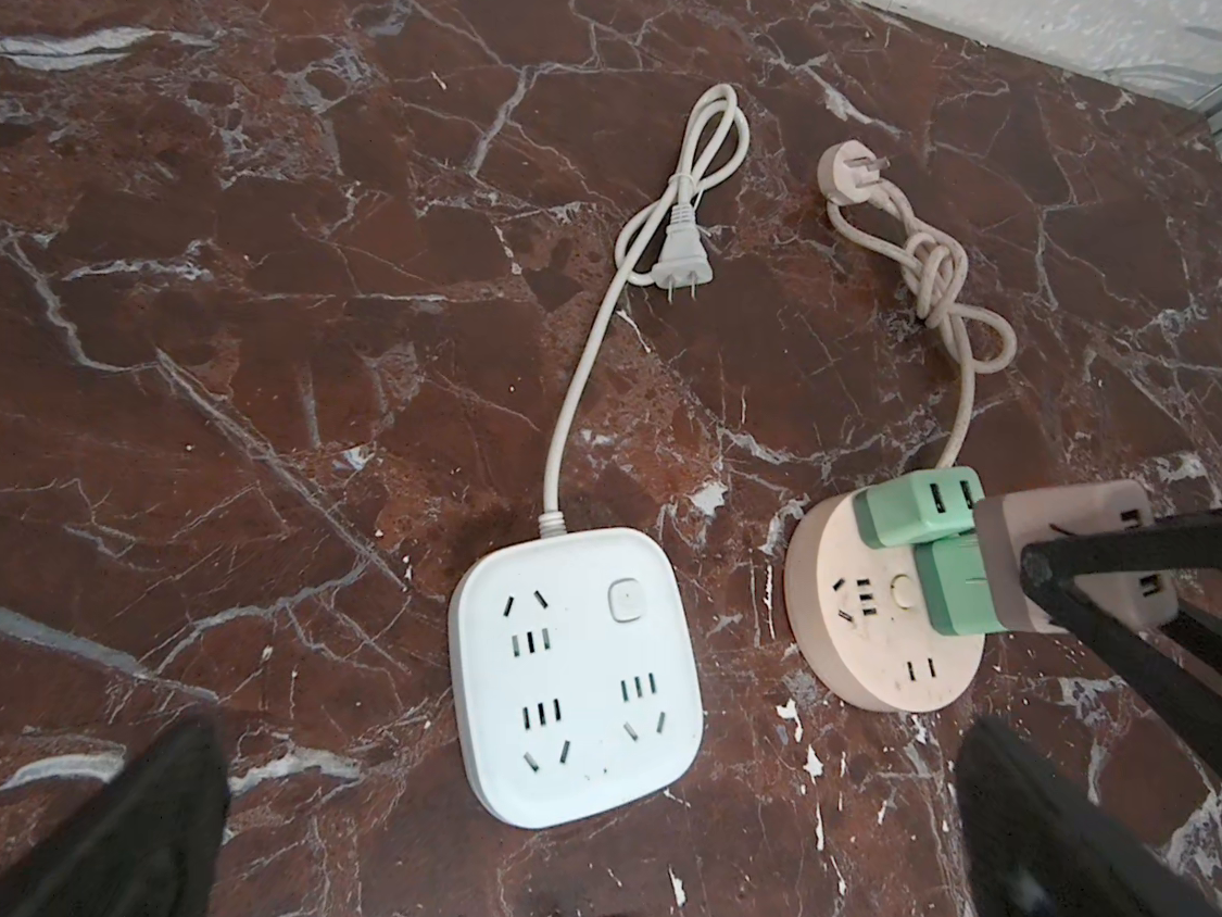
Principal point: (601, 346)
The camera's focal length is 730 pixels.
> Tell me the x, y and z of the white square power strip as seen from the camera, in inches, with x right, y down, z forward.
-0.3, 5.2, 11.4
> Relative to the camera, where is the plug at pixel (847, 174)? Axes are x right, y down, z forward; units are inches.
6.1, -4.0, 17.9
